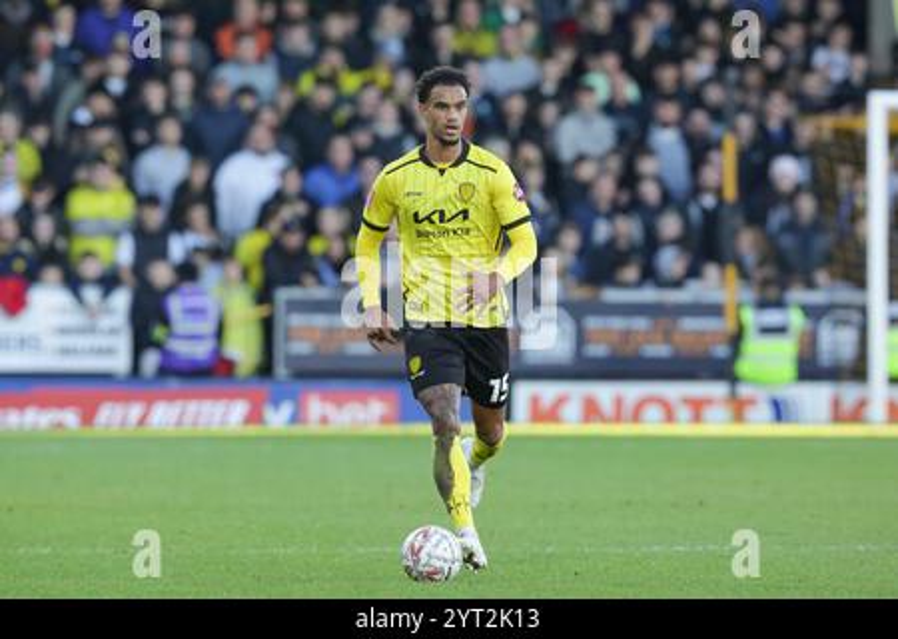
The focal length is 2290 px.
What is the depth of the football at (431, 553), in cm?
1042.2
